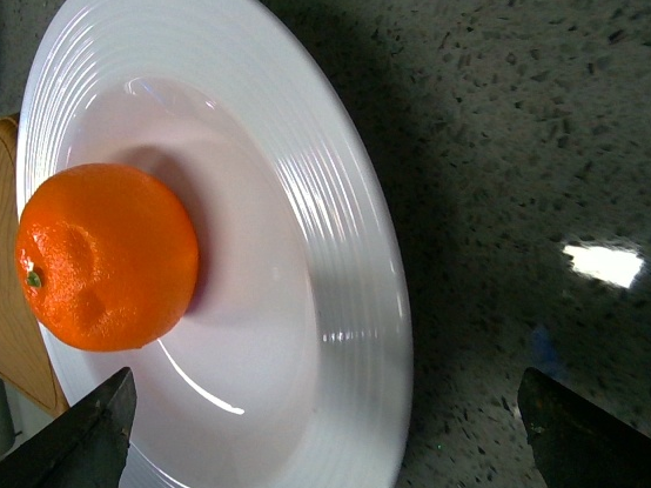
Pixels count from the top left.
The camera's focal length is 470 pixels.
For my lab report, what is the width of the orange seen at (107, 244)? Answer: Approx. 6.8 centimetres.
